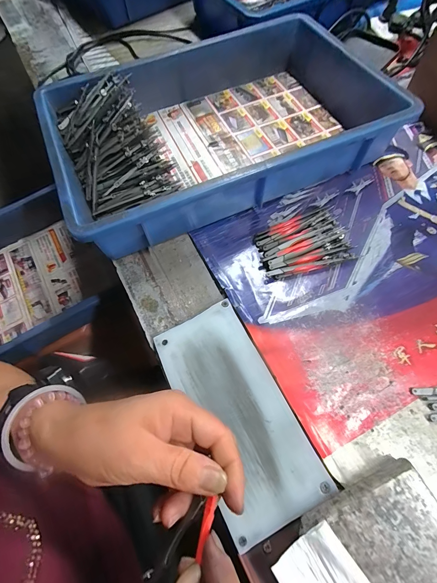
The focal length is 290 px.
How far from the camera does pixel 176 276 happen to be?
35.3cm

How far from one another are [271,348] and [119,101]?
14.39 inches

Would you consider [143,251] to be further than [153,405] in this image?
Yes

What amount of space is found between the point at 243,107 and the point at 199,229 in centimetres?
25.8

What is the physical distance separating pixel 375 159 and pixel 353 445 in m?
0.38

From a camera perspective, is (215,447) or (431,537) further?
(431,537)

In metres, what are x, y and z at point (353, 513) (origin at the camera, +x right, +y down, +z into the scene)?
(0.103, 0.169, 0.222)

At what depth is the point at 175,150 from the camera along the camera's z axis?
44.6 cm

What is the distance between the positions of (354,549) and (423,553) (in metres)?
0.05

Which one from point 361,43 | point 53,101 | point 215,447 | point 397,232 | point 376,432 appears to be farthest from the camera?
point 361,43

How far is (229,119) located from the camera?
472mm

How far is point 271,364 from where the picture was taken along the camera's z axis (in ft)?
0.96

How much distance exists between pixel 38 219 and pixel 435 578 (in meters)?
0.75

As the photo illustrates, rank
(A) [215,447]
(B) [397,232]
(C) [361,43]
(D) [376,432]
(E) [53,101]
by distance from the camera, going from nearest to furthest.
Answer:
1. (A) [215,447]
2. (D) [376,432]
3. (B) [397,232]
4. (E) [53,101]
5. (C) [361,43]

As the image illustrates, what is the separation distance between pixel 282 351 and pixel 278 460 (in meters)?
0.10

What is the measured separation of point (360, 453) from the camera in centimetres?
26.0

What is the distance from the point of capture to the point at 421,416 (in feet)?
0.89

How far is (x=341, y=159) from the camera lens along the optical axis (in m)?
0.38

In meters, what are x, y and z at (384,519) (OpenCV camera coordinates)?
(0.125, 0.172, 0.220)

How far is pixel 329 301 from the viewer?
0.33 meters

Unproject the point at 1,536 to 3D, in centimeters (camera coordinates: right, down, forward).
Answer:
(-14.6, 16.4, 19.5)

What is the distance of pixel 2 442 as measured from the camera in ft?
0.73
